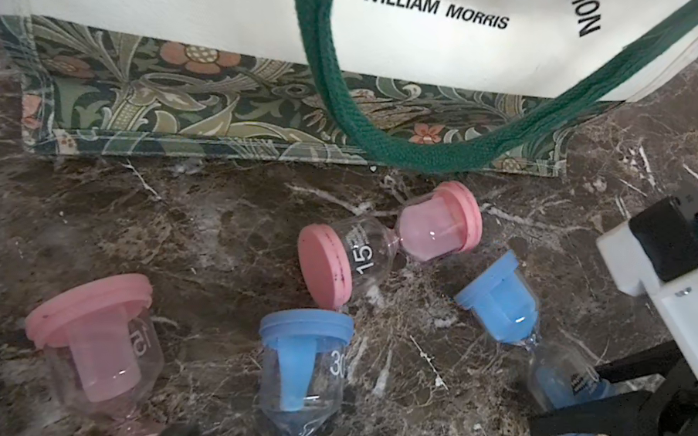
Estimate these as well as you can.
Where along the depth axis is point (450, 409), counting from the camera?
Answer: 11.6 inches
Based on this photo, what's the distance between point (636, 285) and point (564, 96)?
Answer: 3.5 inches
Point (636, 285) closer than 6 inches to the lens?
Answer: No
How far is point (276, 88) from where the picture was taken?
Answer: 10.4 inches
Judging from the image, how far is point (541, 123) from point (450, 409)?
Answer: 6.2 inches
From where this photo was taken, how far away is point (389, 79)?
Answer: 10.2 inches
